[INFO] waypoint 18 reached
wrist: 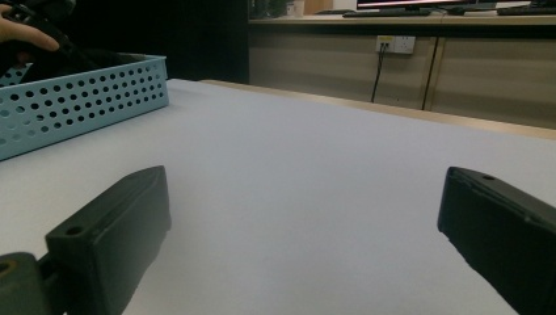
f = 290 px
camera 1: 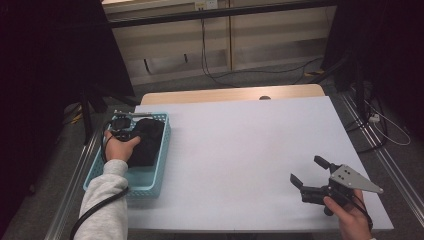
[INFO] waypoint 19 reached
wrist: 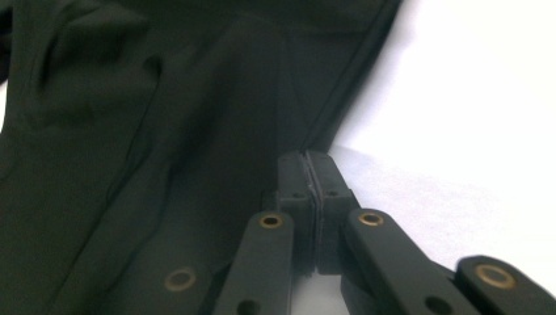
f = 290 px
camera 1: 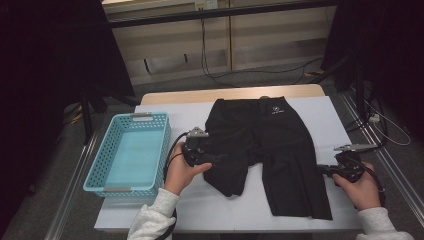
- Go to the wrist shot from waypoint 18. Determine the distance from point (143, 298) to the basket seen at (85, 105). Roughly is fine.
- 0.34 meters
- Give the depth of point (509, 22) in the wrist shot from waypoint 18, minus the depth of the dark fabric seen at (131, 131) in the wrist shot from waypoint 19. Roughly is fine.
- 0.91 meters
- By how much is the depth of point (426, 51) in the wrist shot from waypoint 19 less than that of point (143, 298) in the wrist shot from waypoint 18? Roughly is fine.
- 0.05 meters
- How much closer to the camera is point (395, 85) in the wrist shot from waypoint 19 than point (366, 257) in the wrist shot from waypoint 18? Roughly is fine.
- 0.08 meters
